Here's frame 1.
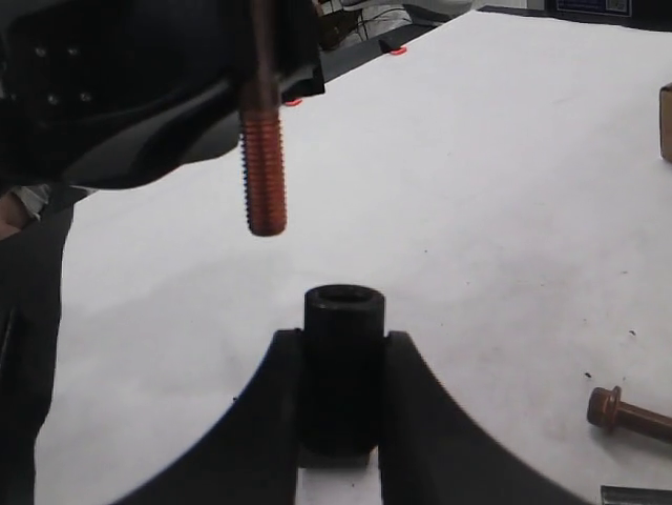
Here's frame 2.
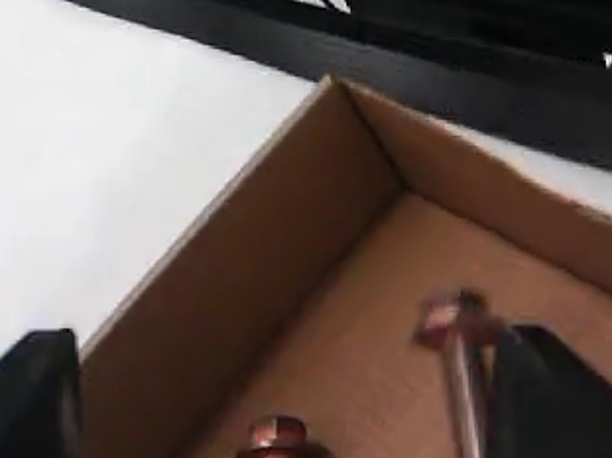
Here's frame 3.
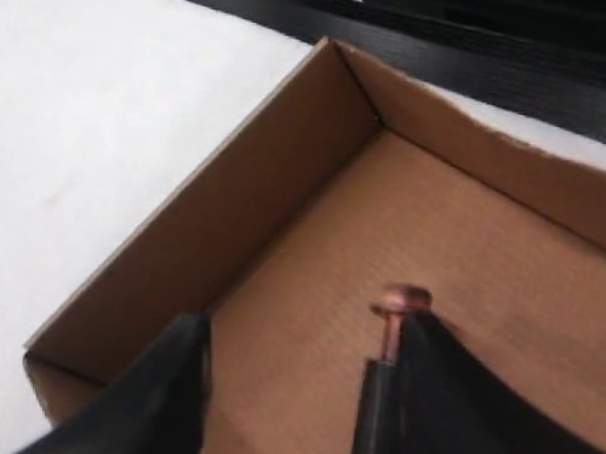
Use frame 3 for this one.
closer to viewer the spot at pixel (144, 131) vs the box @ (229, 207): the box @ (229, 207)
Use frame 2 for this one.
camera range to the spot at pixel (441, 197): 0.276m
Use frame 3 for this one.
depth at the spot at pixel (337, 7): 0.298m
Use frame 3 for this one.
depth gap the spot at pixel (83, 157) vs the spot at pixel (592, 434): 0.166m
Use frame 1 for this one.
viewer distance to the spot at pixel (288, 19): 0.112m
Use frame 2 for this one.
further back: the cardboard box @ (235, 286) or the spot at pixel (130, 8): the spot at pixel (130, 8)
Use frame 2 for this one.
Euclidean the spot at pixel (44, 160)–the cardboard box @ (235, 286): 0.142m
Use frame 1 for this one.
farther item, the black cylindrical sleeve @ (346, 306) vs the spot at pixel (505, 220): the spot at pixel (505, 220)
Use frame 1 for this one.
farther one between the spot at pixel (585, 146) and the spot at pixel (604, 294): the spot at pixel (585, 146)
